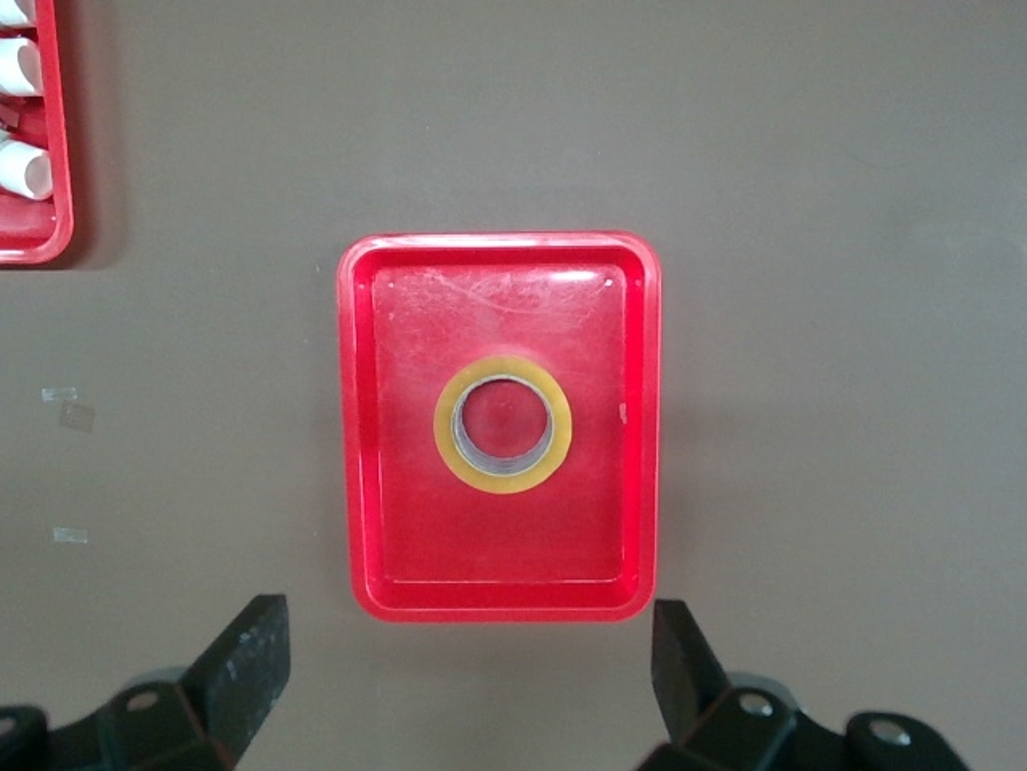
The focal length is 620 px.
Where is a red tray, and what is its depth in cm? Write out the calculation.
Location: (466, 330)
Edge pixels: (499, 235), (499, 619)
Span in the image = 619 - 235 = 384 px
Physical span ~ 33.0 cm
Distance from the camera = focal length * physical span / span in the image = 620 * 33.0 / 384 = 53.3 cm
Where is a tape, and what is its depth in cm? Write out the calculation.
Location: (498, 474)
Edge pixels: (465, 369), (541, 482)
Span in the image = sqrt((541 - 465)**2 + (482 - 369)**2) = 136 px
Physical span ~ 11.0 cm
Distance from the camera = focal length * physical span / span in the image = 620 * 11.0 / 136 = 50.1 cm
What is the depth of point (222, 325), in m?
0.544
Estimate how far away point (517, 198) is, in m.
0.526
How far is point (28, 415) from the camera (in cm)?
55.7
